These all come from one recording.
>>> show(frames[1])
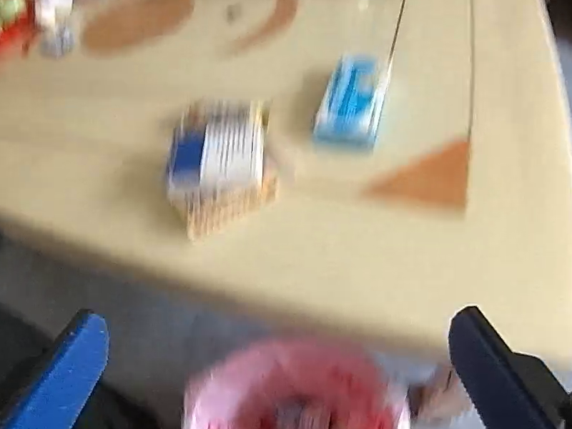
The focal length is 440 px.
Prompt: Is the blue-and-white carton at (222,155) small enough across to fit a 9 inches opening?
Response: Yes

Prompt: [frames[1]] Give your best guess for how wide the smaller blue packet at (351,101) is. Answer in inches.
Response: 2.4

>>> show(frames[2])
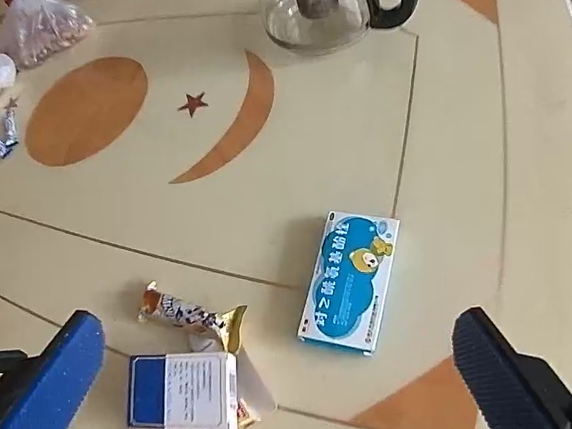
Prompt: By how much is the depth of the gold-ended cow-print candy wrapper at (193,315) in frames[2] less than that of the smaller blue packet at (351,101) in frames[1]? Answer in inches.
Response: 3.8

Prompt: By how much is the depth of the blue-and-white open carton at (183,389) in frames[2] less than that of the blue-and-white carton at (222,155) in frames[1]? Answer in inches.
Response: 3.6

